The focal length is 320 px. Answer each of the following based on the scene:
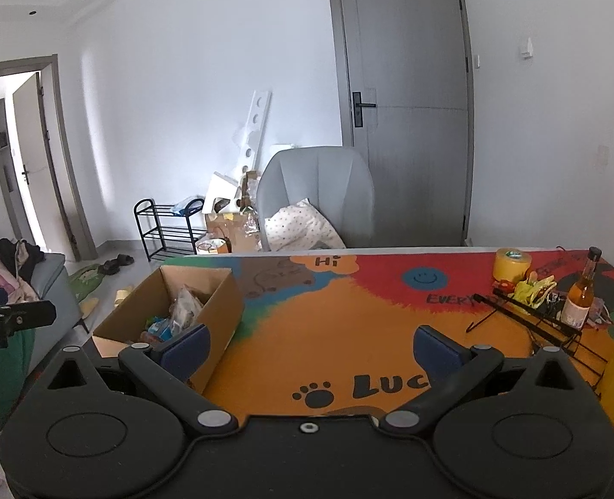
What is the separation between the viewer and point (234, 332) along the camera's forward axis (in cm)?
50.1

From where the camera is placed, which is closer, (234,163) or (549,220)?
(549,220)

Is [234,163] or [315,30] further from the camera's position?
[234,163]

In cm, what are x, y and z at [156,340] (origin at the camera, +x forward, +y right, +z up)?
(45.6, -24.0, -14.5)

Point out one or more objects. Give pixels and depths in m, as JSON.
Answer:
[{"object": "bottle", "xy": [580, 295], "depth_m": 0.389}, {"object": "table", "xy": [343, 323], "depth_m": 0.529}]

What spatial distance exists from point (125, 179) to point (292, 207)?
81.09 inches

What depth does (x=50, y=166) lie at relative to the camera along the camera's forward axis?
2.266 meters

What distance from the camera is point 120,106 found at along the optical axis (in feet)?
7.170

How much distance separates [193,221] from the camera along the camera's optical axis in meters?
2.272

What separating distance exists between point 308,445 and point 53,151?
3.373 metres

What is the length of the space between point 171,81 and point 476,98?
2.165m

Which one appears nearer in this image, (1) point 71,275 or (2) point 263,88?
(2) point 263,88

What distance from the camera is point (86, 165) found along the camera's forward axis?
2461 millimetres

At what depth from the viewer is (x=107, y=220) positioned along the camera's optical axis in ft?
8.926

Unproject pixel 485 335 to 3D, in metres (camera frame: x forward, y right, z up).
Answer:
(0.447, 0.287, -0.140)

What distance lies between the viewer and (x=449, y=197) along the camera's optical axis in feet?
6.825

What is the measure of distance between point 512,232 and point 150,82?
2.664m

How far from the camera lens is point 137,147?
91.63 inches
